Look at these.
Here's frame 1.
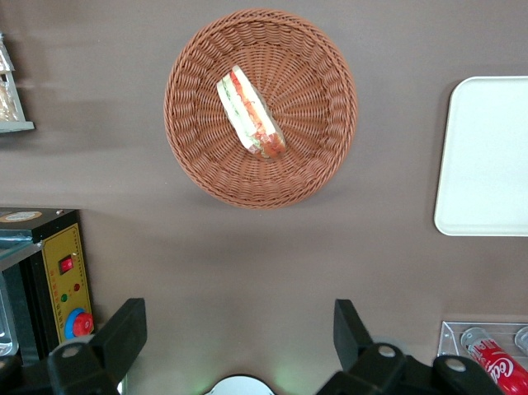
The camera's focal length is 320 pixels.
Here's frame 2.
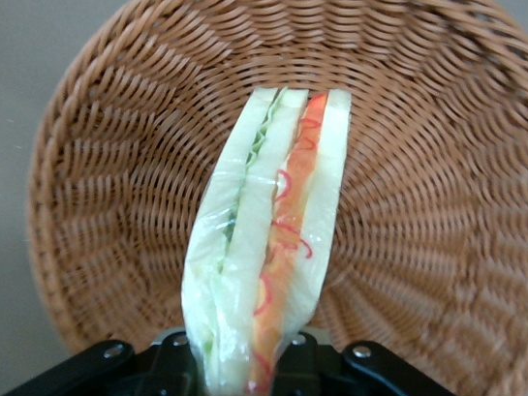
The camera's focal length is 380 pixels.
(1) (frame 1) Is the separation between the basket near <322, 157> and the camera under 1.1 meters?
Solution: yes
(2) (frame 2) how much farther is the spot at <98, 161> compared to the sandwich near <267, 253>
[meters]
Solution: 0.090
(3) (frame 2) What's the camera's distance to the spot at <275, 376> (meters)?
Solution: 0.094
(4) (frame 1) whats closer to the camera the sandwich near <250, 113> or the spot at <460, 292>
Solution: sandwich near <250, 113>
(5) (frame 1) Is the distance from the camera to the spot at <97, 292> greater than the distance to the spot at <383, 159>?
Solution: yes
